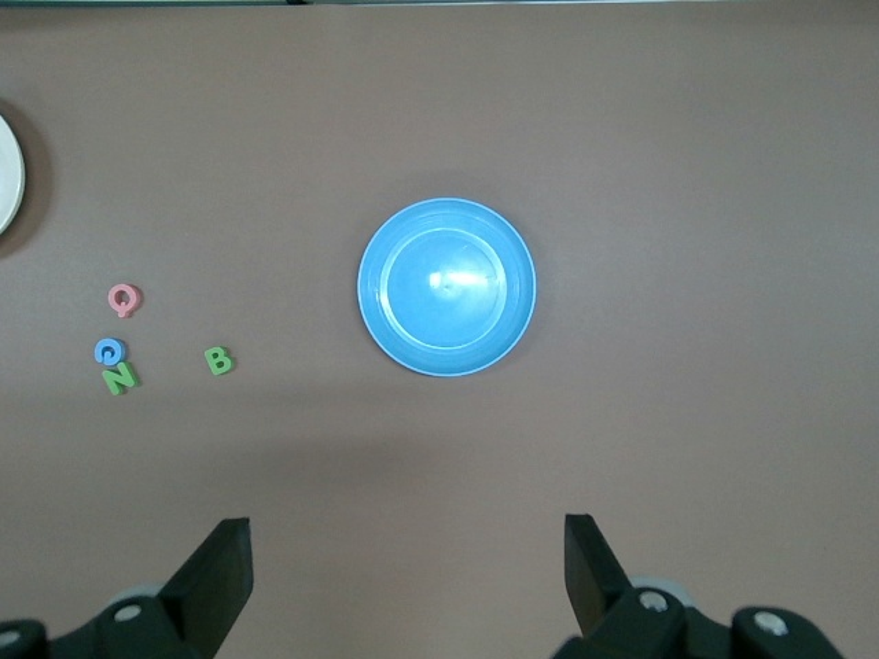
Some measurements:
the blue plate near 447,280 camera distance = 606 millimeters
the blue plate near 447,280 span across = 195 millimeters
